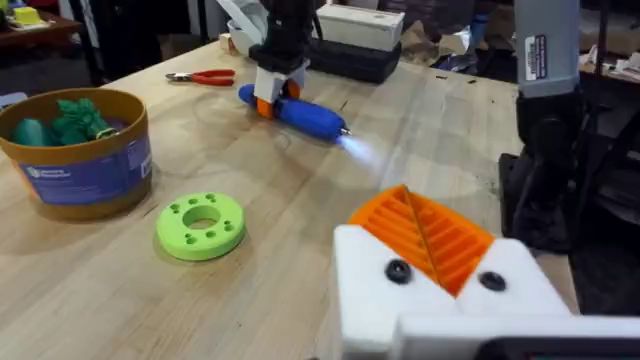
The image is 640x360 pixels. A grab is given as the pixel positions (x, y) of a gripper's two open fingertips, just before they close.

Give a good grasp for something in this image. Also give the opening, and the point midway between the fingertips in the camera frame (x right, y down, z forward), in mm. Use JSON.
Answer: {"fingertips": [[200, 227], [240, 263]], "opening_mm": 69, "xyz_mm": [-100, 62, 373]}

